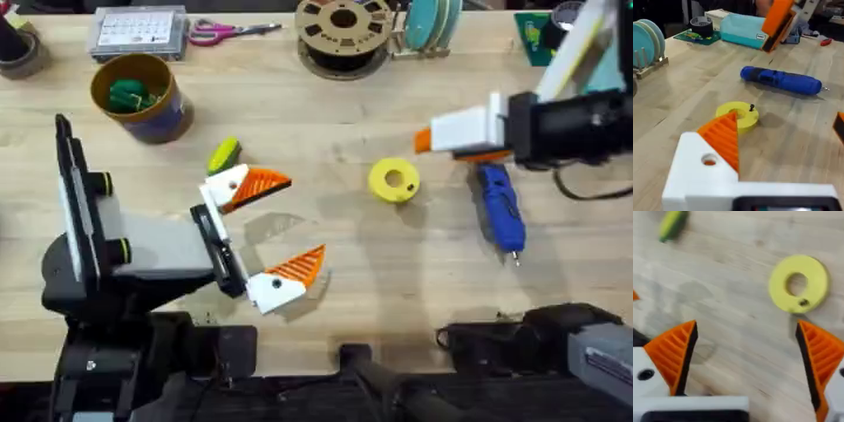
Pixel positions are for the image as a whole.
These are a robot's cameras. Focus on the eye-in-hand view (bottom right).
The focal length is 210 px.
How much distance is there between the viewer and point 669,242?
0.497m

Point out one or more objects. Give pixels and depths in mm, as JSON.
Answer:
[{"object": "table", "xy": [726, 264], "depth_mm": 411}, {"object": "small dark screw", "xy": [803, 302], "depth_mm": 316}]

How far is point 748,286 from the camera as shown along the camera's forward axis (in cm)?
38.8

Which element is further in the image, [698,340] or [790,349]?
[698,340]

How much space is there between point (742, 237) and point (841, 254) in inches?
6.79

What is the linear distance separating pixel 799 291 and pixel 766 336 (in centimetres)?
9.8

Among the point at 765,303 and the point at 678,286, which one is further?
the point at 678,286

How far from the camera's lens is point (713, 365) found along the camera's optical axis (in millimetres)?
451

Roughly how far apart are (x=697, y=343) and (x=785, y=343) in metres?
0.204

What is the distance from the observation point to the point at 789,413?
36.8cm

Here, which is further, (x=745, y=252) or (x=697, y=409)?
(x=745, y=252)

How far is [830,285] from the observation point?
1.020 feet

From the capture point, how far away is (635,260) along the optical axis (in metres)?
0.575

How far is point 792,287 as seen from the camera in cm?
34.1

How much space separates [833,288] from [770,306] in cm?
10.3

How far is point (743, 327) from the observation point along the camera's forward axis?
15.79 inches

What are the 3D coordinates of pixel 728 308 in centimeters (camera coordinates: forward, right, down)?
(41.6, -1.9, -1.7)

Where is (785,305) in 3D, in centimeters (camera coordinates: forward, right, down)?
(33.6, 7.4, -1.8)
